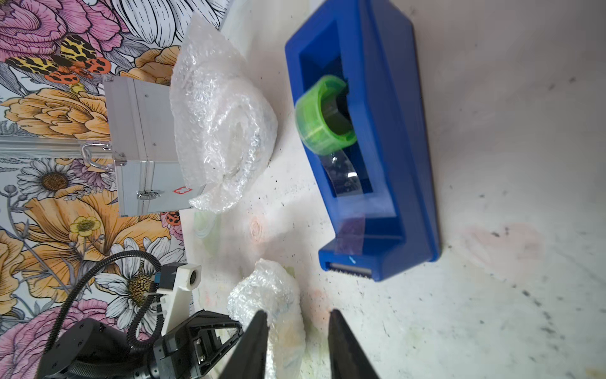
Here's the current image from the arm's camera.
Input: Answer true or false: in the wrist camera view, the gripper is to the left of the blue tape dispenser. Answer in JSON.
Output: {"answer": "true"}
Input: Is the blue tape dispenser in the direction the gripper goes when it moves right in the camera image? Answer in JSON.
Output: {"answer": "yes"}
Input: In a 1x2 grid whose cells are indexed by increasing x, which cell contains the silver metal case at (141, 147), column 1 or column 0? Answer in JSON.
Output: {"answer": "column 0"}
